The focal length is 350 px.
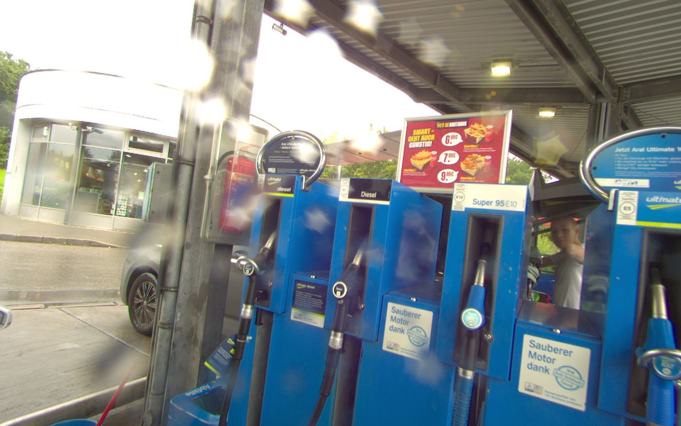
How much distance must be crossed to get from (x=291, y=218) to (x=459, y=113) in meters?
0.72

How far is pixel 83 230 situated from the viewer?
447 inches

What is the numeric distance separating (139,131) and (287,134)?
14.0 metres

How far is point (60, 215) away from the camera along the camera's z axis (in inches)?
513

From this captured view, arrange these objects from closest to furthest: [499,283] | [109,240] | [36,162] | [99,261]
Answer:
[499,283], [99,261], [109,240], [36,162]

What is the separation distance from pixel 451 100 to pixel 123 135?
14.7m

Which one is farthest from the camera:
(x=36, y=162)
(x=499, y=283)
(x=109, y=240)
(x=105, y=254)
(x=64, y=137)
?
(x=64, y=137)

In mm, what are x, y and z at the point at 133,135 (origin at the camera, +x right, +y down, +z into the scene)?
(-7847, -3160, 13164)

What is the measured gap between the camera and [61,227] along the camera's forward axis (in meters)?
11.6

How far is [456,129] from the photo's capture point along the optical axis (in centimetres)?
142

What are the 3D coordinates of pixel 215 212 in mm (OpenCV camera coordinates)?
(-674, -50, 1872)

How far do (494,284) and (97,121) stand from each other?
14761 millimetres

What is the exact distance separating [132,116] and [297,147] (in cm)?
1395

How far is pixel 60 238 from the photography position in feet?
30.2

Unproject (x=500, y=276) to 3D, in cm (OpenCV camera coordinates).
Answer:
(99, 33, 220)

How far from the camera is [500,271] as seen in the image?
218 cm

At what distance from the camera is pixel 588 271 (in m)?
1.36

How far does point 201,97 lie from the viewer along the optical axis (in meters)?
2.02

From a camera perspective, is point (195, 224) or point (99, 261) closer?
point (195, 224)

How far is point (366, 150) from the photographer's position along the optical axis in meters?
14.1

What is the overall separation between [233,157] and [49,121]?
15937 mm

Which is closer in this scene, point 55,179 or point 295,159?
point 295,159

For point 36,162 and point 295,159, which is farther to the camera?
point 36,162
